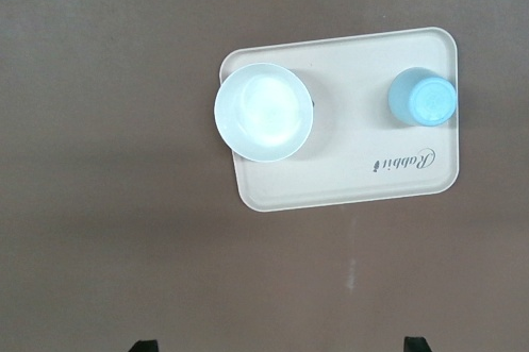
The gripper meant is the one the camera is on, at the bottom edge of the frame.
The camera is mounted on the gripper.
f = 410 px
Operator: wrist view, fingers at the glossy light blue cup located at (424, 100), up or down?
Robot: Up
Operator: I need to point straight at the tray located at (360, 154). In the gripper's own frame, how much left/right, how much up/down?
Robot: Right 7.9 cm, up 7.6 cm
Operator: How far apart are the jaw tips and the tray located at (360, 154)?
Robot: 42.9 cm
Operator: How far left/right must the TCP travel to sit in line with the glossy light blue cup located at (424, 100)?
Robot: Right 13.9 cm
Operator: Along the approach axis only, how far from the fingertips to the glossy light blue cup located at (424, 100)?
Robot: 31.6 cm
